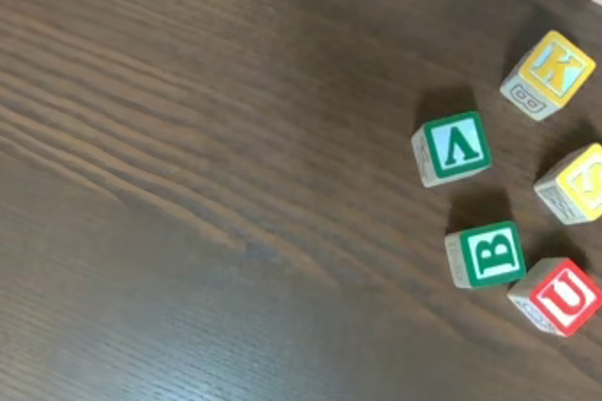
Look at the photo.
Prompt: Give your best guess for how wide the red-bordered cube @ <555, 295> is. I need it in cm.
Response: The red-bordered cube @ <555, 295>: about 3.7 centimeters.

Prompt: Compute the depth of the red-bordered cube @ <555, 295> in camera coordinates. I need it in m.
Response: Around 0.295 meters.

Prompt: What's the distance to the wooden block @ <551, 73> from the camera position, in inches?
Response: Estimated at 11.7 inches.

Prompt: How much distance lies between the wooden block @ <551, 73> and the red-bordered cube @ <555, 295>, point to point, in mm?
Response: Roughly 116 millimeters in a straight line.

